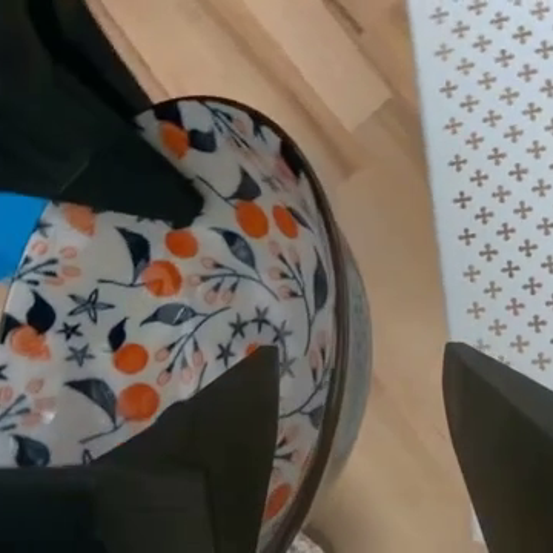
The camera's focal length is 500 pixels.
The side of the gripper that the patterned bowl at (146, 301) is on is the left.
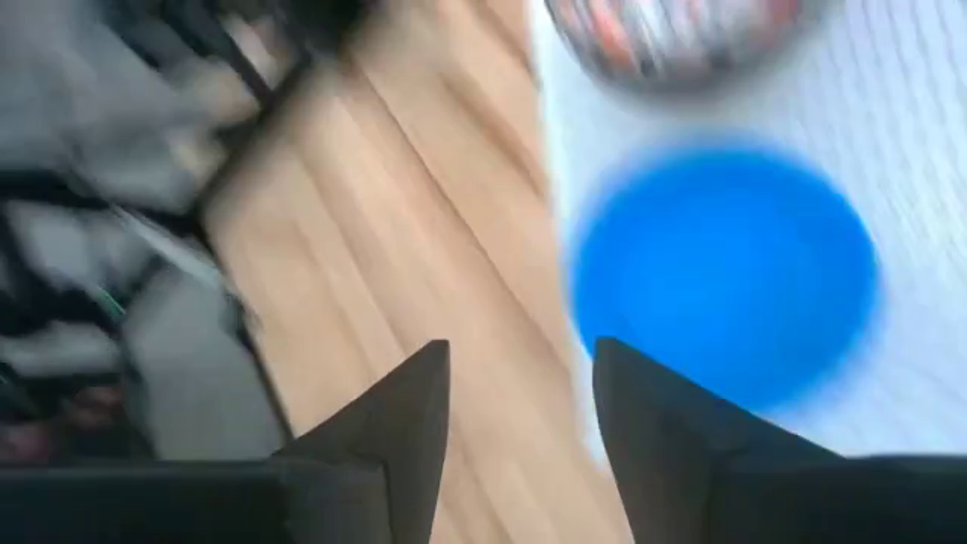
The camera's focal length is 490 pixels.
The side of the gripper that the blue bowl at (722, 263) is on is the right.
